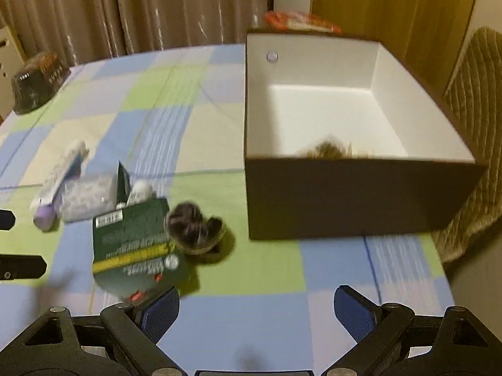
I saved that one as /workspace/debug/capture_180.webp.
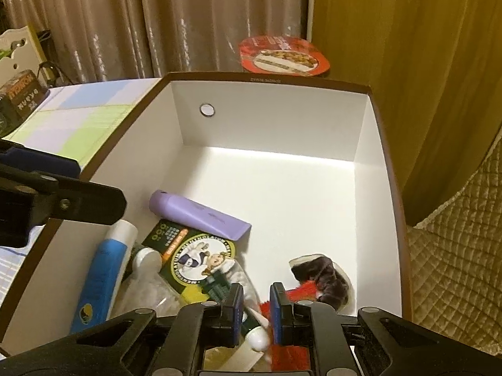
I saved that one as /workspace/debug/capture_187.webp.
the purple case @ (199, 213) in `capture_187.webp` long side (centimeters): 11
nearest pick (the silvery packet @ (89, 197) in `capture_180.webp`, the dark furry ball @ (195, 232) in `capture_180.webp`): dark furry ball
